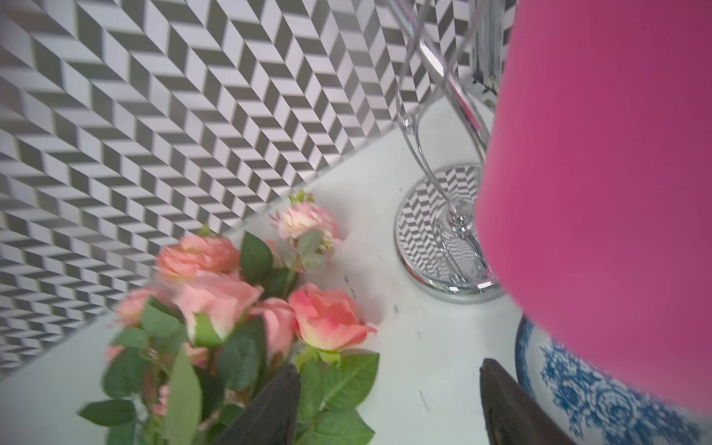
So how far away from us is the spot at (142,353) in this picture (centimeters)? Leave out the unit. 23.2
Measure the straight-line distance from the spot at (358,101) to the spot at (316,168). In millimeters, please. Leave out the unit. 121
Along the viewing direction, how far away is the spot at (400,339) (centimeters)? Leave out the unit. 24.2
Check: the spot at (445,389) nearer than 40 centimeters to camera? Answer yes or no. yes
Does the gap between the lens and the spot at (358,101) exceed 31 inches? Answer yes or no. no
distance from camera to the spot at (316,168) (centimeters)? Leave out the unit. 42.1
